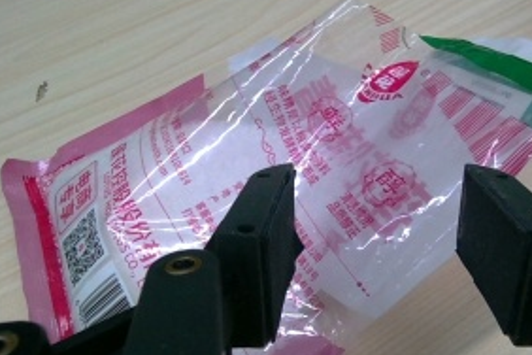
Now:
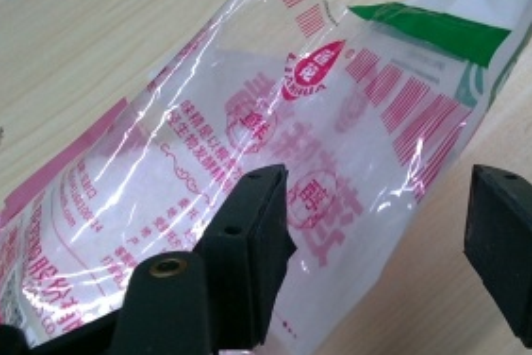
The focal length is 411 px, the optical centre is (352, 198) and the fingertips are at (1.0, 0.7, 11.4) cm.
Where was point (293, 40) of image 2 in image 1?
[372, 53]
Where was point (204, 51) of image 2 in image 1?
[305, 46]
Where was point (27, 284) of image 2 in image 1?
[111, 221]
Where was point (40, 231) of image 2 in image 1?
[127, 176]
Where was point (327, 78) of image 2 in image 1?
[403, 89]
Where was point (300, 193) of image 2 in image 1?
[377, 179]
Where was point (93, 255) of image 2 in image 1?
[176, 206]
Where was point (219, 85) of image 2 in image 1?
[306, 78]
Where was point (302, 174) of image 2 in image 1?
[376, 164]
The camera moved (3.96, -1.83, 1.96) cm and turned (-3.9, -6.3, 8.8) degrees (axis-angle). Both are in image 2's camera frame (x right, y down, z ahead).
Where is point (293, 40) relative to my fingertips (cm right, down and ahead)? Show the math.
In image 1: (372, 53)
Lens distortion: small
Without the rotation = (372, 53) rotated by (3.9, 6.3, -8.8) degrees = (393, 14)
Shift in x = 393 − 293 = 100 px
Pixels from centre = 393 − 352 = 41 px
Depth = (focal length × move right − pixels from centre × move ahead) ÷ shift = (411 × 3.96 − 41 × 1.96) ÷ 100 = (1627.56 − 80.36) ÷ 100 = 1547.2 ÷ 100 = 15.5 cm
Right of the camera = (x − centre x) × depth ÷ focal length = (293 − 352) × 15.5 ÷ 411 = -2.2 cm
Down from the camera = (y − centre y) × depth ÷ focal length = (40 − 198) × 15.5 ÷ 411 = -6.0 cm
Offset = (right, down, depth) − fingertips = (-2.2, -6.0, 15.5) − (1.0, 0.7, 11.4) = (-3.2, -6.7, 4.1) cm
Between the fingers? no
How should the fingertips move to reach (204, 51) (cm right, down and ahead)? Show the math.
In image 1: (305, 46)
Lens distortion: small
Without the rotation = (305, 46) rotated by (3.9, 6.3, -8.8) degrees = (324, 21)
Shift in x = 324 − 204 = 120 px
Pixels from centre = 324 − 352 = -28 px
Depth = (focal length × move right − pixels from centre × move ahead) ÷ shift = (411 × 3.96 − (-28) × 1.96) ÷ 120 = (1627.56 − (-54.88)) ÷ 120 = 1682.44 ÷ 120 = 14.0 cm
Right of the camera = (x − centre x) × depth ÷ focal length = (204 − 352) × 14.0 ÷ 411 = -5.0 cm
Down from the camera = (y − centre y) × depth ÷ focal length = (51 − 198) × 14.0 ÷ 411 = -5.0 cm
Offset = (right, down, depth) − fingertips = (-5.0, -5.0, 14.0) − (1.0, 0.7, 11.4) = (-6.0, -5.7, 2.6) cm
Between the fingers? no
